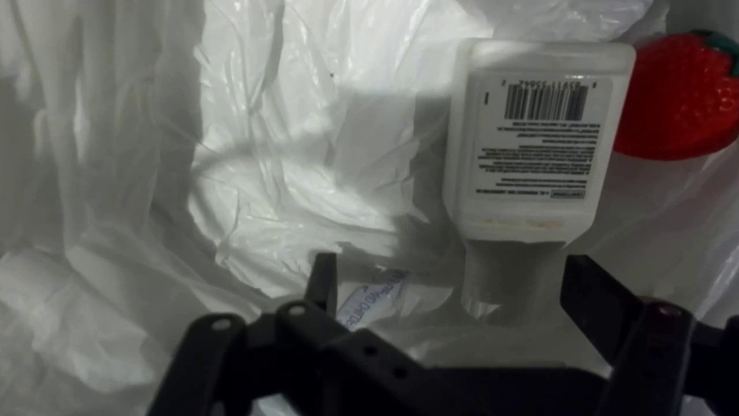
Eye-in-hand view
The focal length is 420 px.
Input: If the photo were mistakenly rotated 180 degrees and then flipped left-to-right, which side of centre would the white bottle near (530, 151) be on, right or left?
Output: right
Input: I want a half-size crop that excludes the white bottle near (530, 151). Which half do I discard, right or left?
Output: right
